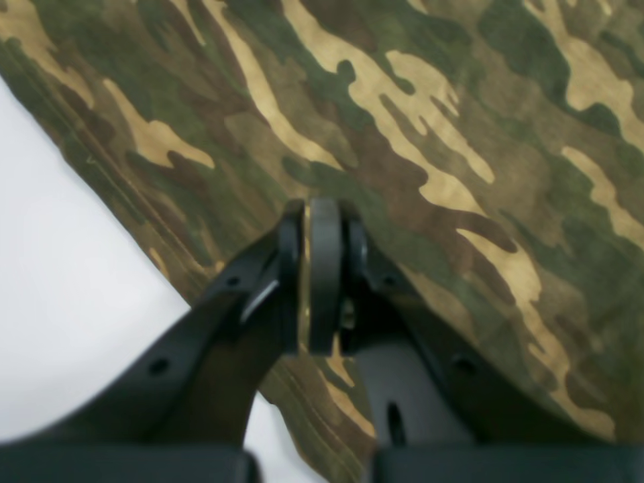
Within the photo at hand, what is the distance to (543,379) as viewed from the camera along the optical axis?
6.91 inches

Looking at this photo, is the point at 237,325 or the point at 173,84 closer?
the point at 237,325

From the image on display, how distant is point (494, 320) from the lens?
0.176m

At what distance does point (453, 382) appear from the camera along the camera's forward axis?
0.059 metres

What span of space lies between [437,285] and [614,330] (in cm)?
8.3

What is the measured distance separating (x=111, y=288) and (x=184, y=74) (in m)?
0.118

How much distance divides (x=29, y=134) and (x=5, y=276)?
0.083 meters

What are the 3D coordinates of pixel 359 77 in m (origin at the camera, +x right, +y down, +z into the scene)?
(0.018, -0.079, 0.176)

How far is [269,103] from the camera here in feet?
0.595

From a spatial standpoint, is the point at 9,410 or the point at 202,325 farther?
the point at 9,410

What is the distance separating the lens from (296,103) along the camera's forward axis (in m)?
0.181

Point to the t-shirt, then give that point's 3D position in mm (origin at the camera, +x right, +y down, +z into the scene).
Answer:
(451,168), at (62, -35, 176)

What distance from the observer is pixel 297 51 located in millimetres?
177

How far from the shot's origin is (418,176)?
0.178m

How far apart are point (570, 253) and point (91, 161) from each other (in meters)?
0.237

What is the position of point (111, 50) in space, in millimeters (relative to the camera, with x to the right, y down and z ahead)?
(-107, -97, 183)

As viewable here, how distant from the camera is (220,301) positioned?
77 millimetres

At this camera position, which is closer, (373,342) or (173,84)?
(373,342)
